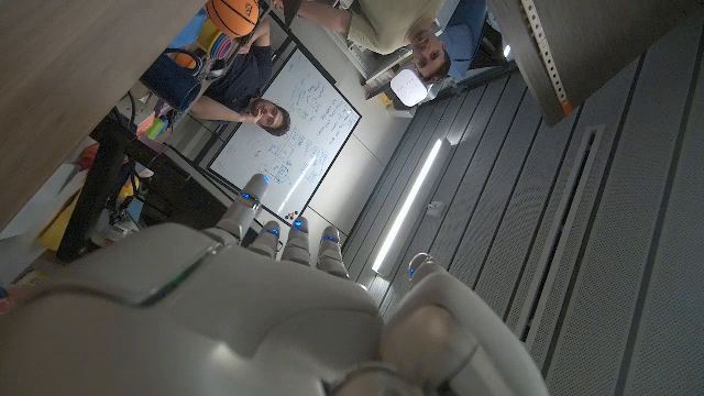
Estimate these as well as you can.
Q: Estimate how far pixel <480, 278> lies from pixel <560, 278> in the physical scene. Measure in feet. Just the number.
A: 1.2
Q: Would you say pixel <399, 207> sits under 5 feet away from the camera? (yes/no)
A: no
Q: depth of pixel <560, 278>
Measure in feet. Just the number.
A: 3.8
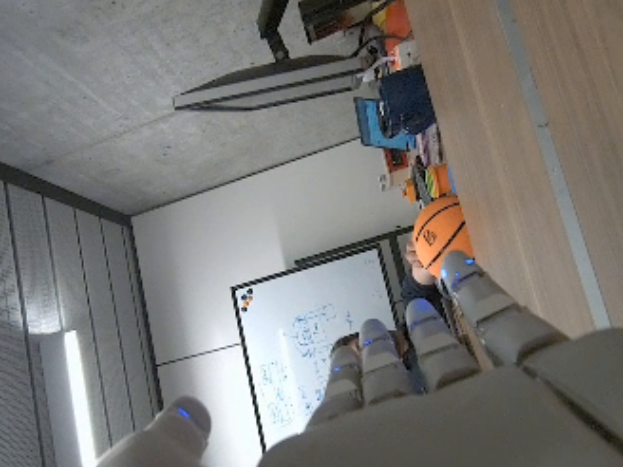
Q: Estimate how far pixel <622, 285> lies from pixel <135, 342> in the physical scene. Measure in feet. Just the number.
A: 8.3
Q: Would you say pixel <158, 376> sits under 10 feet away from the camera? (yes/no)
A: yes
Q: depth of pixel <622, 285>
Measure in feet. Just the number.
A: 0.7
